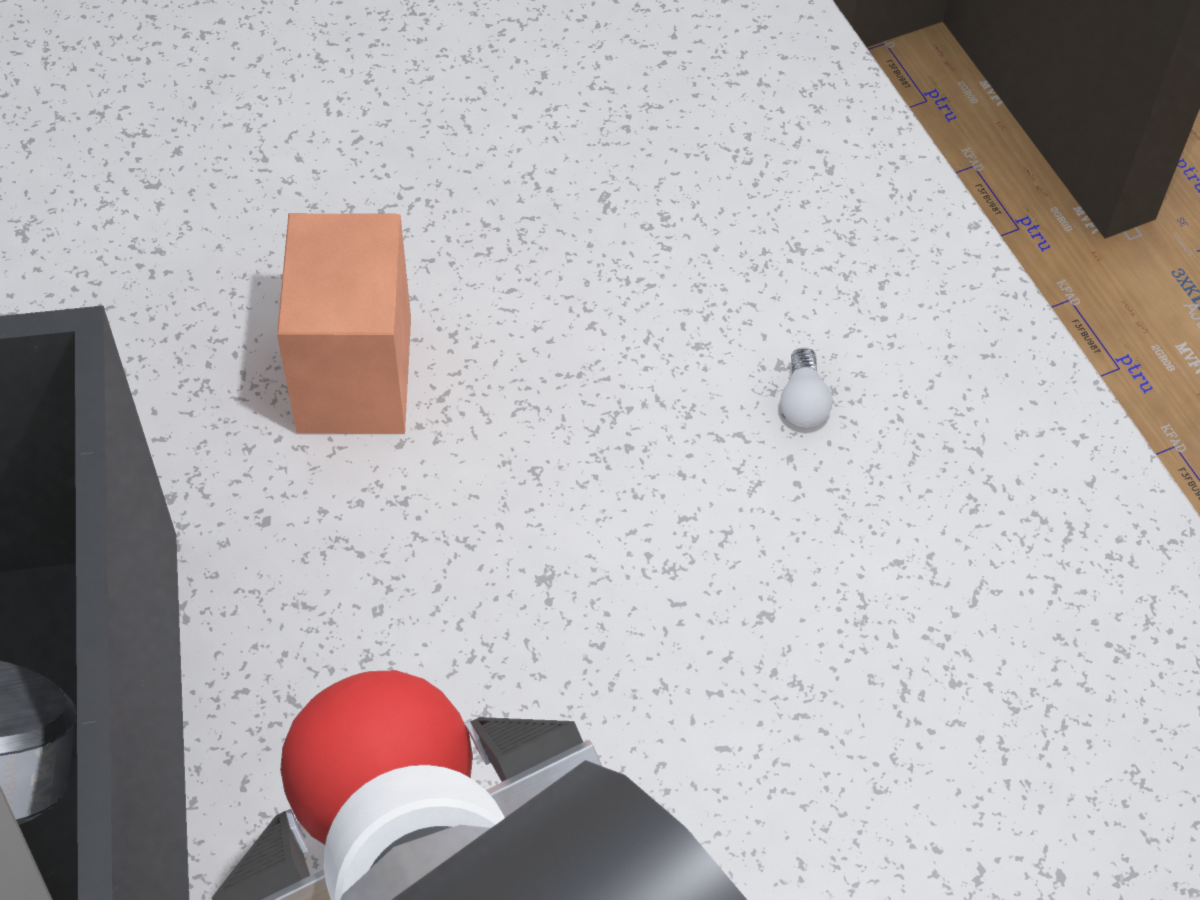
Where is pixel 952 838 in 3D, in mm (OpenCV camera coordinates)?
(143, 158, 823)

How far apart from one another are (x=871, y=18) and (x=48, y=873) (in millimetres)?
1387

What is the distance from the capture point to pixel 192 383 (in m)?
0.94

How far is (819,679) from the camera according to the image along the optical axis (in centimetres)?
86.0

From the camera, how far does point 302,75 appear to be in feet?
3.40

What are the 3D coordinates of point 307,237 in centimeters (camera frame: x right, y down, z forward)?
(-12.8, -9.3, 88.2)

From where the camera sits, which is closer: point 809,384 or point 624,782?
point 624,782

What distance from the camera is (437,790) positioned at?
608mm

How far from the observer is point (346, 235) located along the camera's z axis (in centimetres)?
88.3

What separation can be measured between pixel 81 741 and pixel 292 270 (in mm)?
279

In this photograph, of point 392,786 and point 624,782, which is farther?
point 392,786

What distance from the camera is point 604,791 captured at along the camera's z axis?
0.48 meters

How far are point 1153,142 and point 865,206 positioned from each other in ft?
2.83

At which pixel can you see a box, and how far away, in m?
(345,323), 0.858 m

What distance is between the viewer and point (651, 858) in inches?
18.03

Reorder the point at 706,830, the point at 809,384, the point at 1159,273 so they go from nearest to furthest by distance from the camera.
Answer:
the point at 706,830, the point at 809,384, the point at 1159,273

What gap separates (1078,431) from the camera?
3.050 feet

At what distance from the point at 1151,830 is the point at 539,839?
433mm
